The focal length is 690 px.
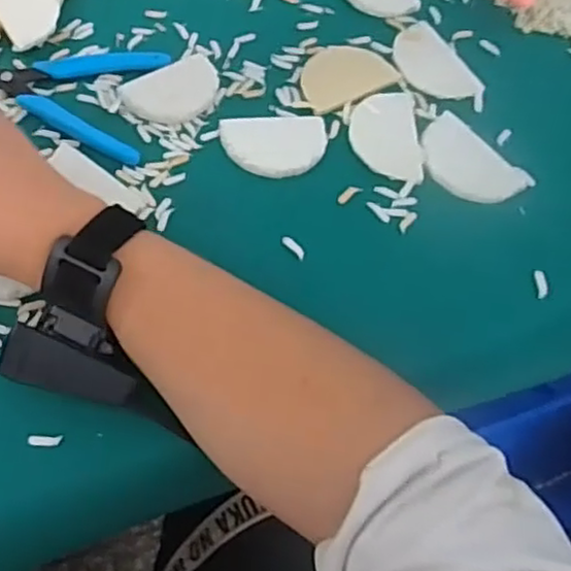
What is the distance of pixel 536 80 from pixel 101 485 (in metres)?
0.398

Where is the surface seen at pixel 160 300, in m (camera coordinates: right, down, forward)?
(-0.062, 0.007, 0.332)

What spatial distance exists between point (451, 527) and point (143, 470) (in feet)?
0.486

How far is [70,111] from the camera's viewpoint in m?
0.432

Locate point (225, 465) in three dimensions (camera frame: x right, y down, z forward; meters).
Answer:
(-0.032, 0.088, 0.348)

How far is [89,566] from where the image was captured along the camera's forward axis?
95.9 cm

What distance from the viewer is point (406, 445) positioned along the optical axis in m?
0.330

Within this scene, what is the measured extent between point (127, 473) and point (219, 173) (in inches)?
7.51

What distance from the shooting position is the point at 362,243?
0.438m

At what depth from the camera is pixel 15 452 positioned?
1.108 feet

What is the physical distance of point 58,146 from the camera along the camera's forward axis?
16.42 inches

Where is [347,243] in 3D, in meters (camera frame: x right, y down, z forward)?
(0.034, -0.026, 0.435)

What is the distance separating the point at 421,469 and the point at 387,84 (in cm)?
27.5

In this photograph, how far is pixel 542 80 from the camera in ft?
1.709

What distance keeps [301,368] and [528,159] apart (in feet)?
0.806

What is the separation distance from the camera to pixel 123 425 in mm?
352

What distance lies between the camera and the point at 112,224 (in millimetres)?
328

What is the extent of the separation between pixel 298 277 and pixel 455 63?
0.205 m
